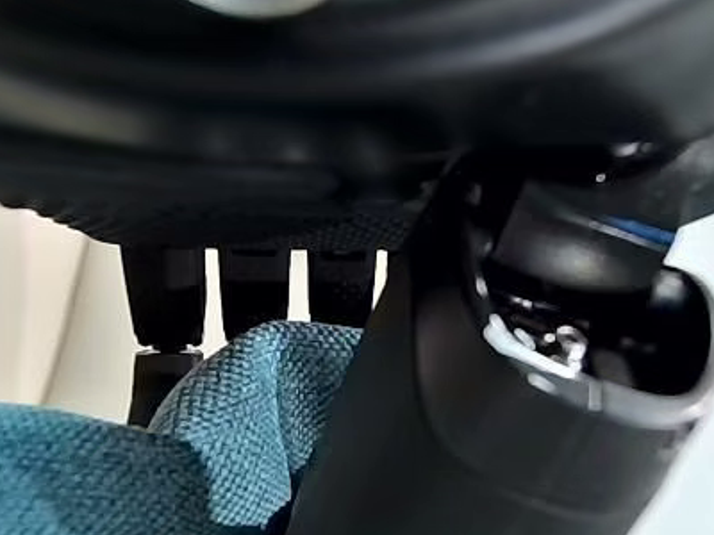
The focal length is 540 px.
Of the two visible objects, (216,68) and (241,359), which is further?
(241,359)

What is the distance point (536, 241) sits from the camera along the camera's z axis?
0.062 metres

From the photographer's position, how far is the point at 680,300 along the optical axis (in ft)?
0.219

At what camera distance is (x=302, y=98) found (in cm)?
5.5

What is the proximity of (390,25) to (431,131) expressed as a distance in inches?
0.45

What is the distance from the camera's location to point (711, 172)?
0.213 ft

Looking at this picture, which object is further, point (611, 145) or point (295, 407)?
point (295, 407)

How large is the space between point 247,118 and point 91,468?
0.056m

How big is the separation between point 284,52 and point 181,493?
0.062m

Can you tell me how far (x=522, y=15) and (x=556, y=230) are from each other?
0.023 metres

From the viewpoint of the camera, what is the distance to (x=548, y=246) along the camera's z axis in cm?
6.2

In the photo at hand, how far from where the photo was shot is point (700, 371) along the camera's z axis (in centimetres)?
6.1

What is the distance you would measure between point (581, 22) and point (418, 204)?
0.094 feet

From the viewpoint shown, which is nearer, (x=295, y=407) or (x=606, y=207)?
(x=606, y=207)

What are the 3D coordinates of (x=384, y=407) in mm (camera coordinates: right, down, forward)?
(3, 17, 66)

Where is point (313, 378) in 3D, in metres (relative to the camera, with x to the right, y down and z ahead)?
(-0.008, 0.019, 0.091)

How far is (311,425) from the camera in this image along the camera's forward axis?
88 mm

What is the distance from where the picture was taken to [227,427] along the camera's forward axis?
0.266 ft

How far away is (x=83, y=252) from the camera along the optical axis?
1.451 feet

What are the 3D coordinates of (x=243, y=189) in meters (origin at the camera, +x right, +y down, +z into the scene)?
(-0.014, -0.009, 0.065)
